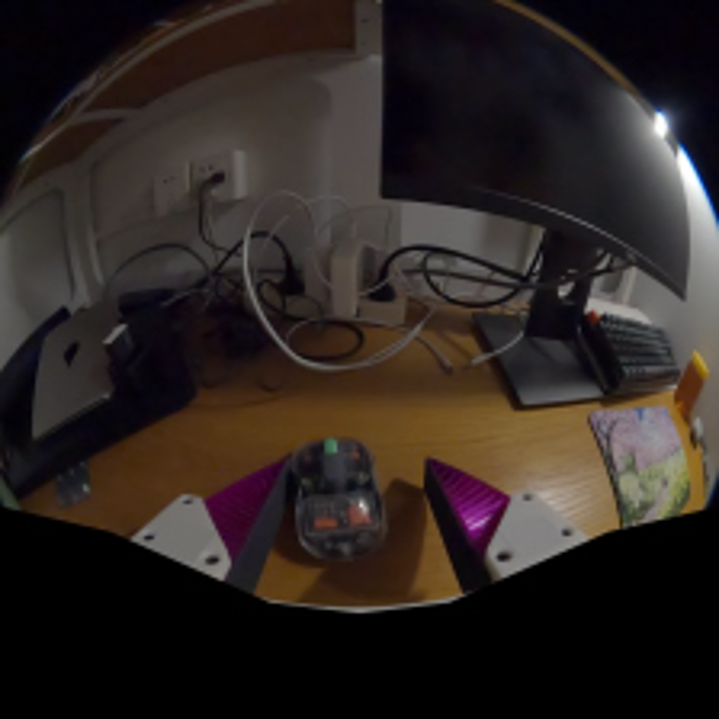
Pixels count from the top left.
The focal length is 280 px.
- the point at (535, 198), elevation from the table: 0.203m
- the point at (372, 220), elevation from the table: 0.125m
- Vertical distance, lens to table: 0.196m
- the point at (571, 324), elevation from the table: 0.046m
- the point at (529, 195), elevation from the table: 0.203m
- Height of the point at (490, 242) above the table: 0.103m
